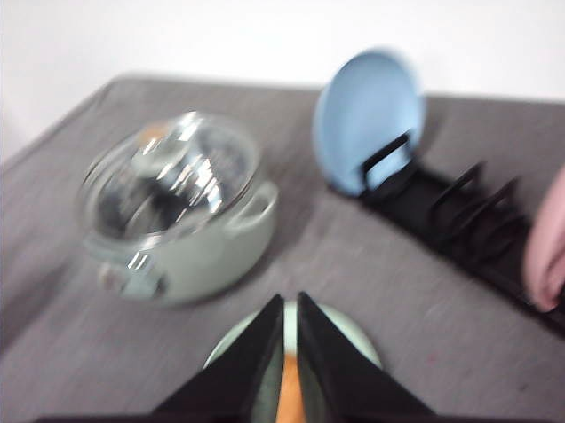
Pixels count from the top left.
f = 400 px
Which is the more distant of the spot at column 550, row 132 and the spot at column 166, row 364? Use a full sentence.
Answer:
Measured from the camera, the farther of the spot at column 550, row 132 and the spot at column 166, row 364 is the spot at column 550, row 132.
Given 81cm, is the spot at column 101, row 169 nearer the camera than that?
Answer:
Yes.
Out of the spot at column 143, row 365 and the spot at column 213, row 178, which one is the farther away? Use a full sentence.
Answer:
Checking the spot at column 143, row 365 against the spot at column 213, row 178, the farther from the camera turns out to be the spot at column 213, row 178.
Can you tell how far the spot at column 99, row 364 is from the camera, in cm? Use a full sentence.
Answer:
From where the picture was taken, the spot at column 99, row 364 is about 50.6cm away.
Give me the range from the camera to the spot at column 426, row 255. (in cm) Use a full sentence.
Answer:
The spot at column 426, row 255 is at a depth of 53.3cm.
